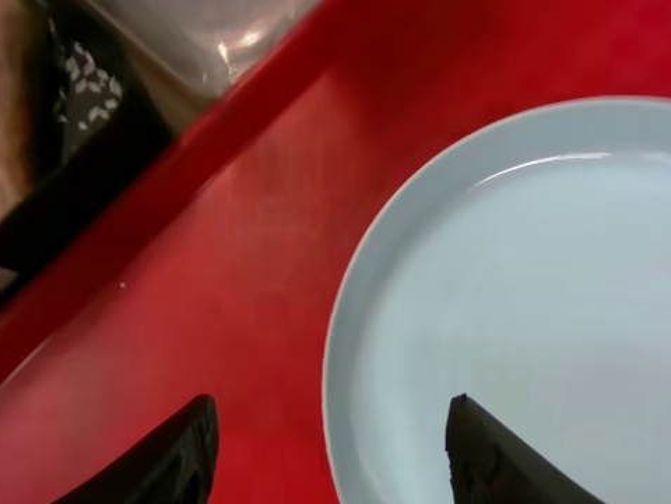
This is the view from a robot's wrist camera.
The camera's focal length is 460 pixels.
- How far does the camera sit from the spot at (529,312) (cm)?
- Around 15.7 centimetres
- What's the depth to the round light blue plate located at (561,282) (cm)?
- Around 15.9 centimetres
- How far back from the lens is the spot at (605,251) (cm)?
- Around 15.9 centimetres
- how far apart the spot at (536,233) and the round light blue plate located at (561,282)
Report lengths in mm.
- Around 19 millimetres
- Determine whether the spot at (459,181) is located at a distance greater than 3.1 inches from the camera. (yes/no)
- Yes
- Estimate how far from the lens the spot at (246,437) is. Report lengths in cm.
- Around 16.1 centimetres
